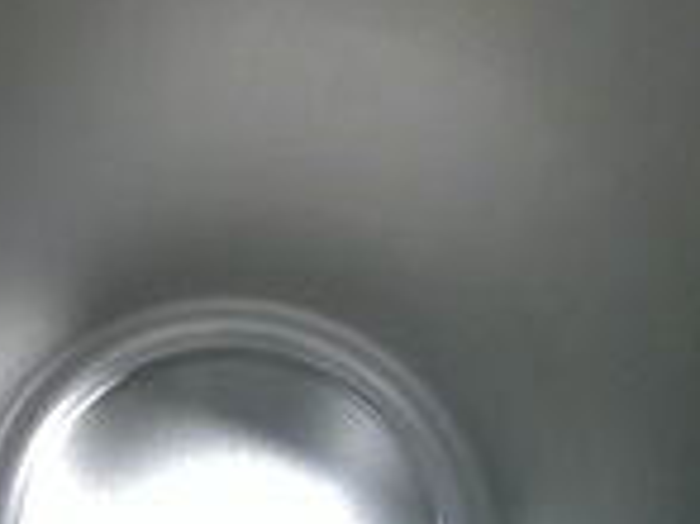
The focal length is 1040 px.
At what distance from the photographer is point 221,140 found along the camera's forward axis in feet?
0.347

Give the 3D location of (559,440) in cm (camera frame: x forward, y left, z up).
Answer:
(10.2, -1.9, -1.6)

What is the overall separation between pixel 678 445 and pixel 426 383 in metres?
0.031

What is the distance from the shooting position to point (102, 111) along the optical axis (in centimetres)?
9.8

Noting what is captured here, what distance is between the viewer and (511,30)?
96 millimetres

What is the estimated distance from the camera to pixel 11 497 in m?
0.104

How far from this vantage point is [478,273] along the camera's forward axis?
10.6 centimetres

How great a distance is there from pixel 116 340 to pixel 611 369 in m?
0.052

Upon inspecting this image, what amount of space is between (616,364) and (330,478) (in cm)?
3.3

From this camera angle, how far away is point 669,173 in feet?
0.302

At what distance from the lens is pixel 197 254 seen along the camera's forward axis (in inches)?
4.52

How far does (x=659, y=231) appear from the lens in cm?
9.4

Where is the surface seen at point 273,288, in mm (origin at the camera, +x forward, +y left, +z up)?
(119, 9, -3)

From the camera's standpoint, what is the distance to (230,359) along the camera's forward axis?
120 millimetres

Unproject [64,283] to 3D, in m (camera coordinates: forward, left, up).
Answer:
(0.107, 0.030, -0.002)
